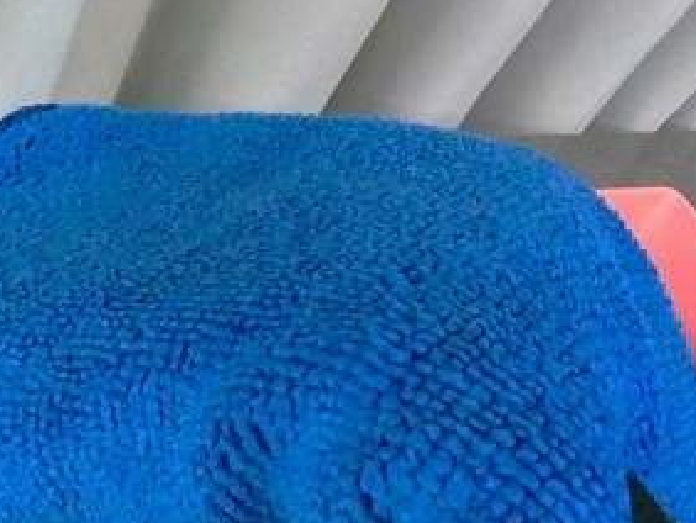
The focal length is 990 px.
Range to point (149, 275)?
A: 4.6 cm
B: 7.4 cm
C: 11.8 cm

C

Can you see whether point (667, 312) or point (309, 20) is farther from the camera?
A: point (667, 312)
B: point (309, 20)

B

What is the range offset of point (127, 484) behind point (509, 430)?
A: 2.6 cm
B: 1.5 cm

A

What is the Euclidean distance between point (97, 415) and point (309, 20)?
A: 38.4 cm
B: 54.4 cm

B

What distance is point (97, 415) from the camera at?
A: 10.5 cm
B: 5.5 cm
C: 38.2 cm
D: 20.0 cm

A

